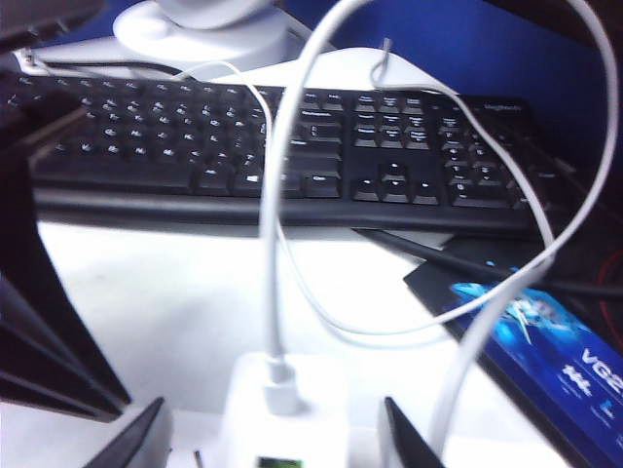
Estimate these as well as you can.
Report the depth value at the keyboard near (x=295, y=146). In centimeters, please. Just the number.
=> 31
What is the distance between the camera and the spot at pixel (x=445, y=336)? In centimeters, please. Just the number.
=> 25
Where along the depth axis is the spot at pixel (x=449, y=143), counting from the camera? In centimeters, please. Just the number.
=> 32
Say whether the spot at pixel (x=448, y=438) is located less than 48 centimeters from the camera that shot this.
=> yes
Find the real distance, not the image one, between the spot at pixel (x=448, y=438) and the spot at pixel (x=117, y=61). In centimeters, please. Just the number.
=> 48
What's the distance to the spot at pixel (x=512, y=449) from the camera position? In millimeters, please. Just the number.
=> 208
